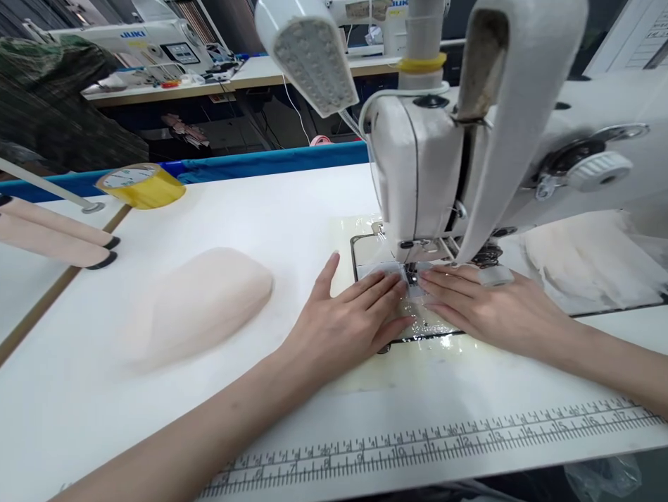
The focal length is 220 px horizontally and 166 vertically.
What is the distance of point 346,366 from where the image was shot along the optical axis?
18.9 centimetres

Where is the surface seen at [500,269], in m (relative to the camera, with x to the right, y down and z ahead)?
(0.097, 0.014, 0.113)

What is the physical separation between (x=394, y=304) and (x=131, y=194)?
19.86 inches

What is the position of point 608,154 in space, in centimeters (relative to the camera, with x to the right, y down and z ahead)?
(8.0, -3.8, 5.0)

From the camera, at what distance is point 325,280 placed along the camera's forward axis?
22.6cm

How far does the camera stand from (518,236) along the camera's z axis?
245 mm

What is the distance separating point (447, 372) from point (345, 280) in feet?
0.51

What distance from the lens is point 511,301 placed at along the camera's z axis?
6.14 inches

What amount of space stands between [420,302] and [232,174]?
58.0 centimetres

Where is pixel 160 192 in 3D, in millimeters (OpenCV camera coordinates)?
(-283, -131, 454)

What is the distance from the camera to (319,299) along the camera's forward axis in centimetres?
22.1

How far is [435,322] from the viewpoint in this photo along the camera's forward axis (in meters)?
0.22

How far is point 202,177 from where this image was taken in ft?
1.98

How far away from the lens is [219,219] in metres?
0.41

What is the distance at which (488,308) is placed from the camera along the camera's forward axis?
0.16 meters
